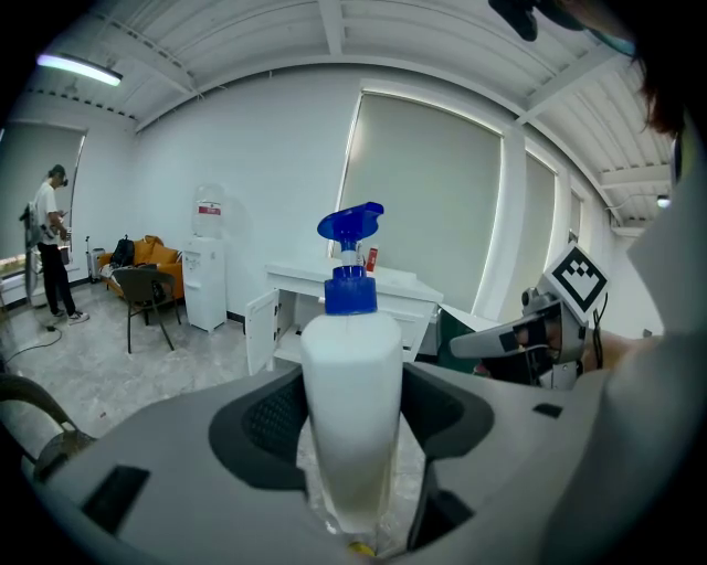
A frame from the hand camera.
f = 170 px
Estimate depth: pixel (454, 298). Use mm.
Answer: About 1599 millimetres
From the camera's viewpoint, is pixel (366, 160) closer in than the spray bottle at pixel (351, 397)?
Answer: No
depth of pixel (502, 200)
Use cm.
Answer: About 132.0 centimetres
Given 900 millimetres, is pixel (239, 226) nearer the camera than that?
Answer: No
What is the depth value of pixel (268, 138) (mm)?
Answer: About 1141 millimetres
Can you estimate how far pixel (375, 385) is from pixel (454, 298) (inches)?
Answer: About 72.7 inches
